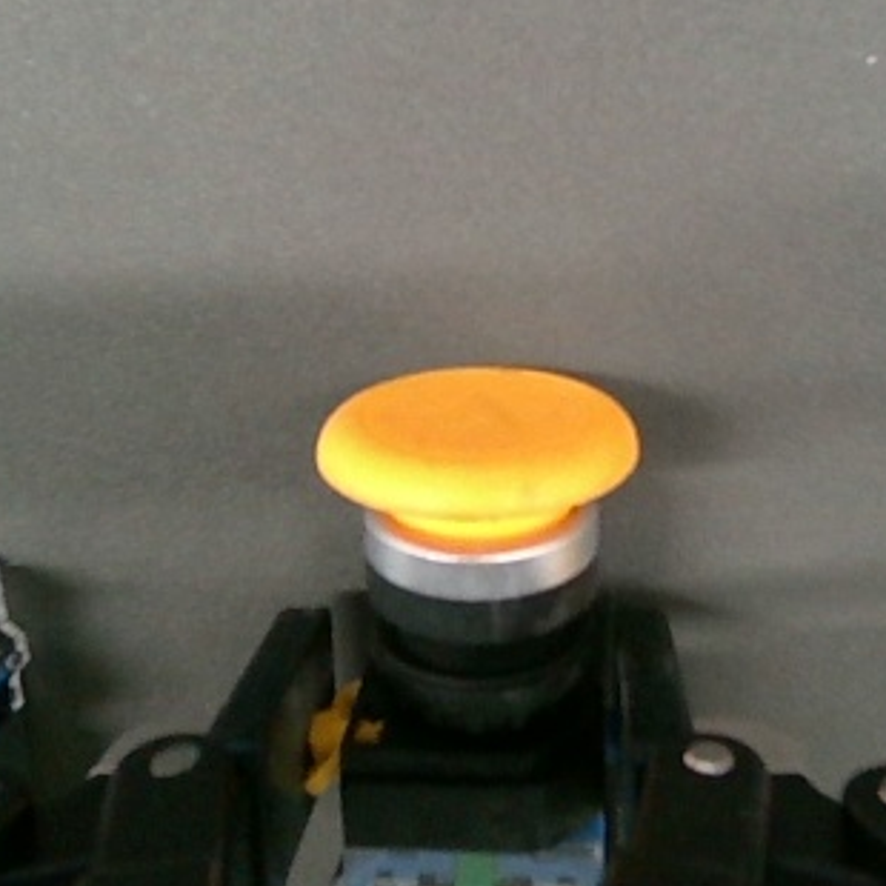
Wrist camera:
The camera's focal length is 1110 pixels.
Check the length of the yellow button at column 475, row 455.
3.9 cm.

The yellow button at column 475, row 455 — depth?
13.2 cm.

